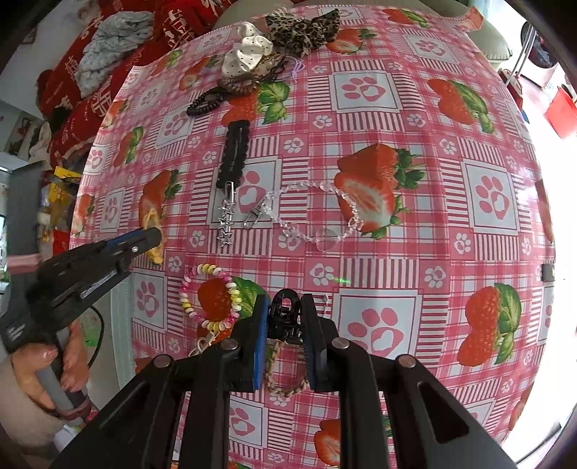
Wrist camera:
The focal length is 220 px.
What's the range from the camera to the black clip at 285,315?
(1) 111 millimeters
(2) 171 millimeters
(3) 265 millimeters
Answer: (1)
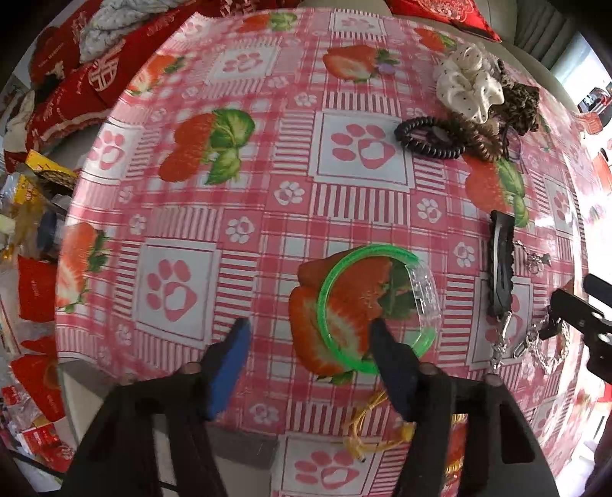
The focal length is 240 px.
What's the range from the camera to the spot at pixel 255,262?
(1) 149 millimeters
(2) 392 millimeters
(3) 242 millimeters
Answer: (1)
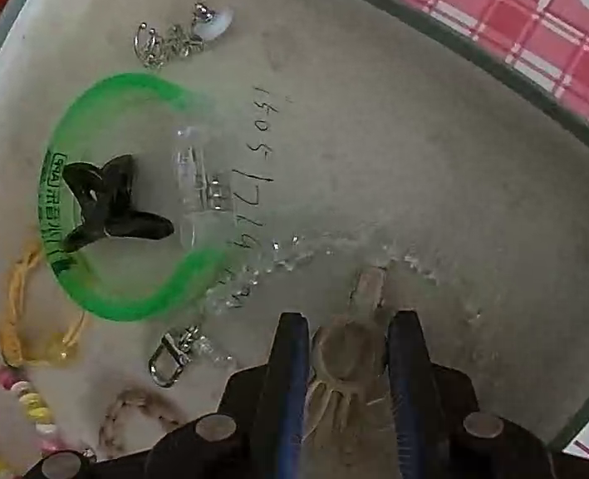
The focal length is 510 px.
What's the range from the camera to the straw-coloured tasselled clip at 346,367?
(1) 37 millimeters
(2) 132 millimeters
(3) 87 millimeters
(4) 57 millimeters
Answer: (2)
